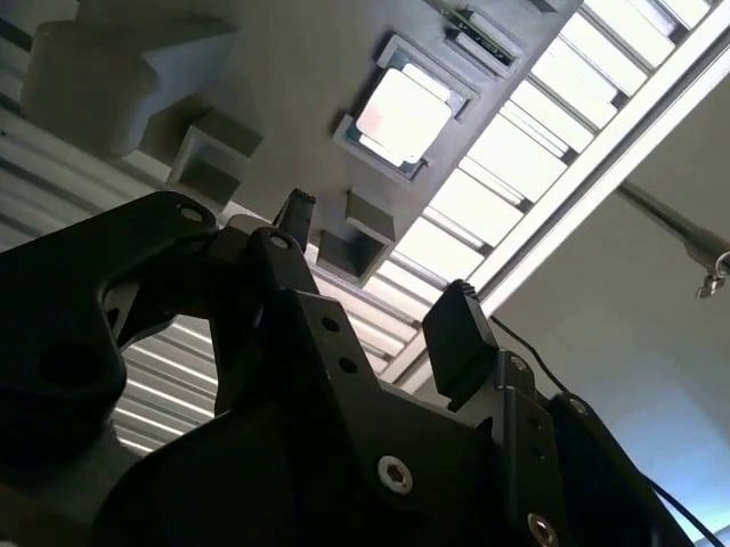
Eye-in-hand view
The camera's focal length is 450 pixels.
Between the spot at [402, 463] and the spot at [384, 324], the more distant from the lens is the spot at [384, 324].
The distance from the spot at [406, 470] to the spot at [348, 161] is 23.0 centimetres.
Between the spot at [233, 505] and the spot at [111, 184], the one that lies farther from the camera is the spot at [111, 184].
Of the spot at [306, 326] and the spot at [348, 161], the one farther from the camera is the spot at [348, 161].
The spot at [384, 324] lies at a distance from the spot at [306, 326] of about 27.0 centimetres.
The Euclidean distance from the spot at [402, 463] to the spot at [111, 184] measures 29.0 centimetres.
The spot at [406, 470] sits 6.5 centimetres from the camera.
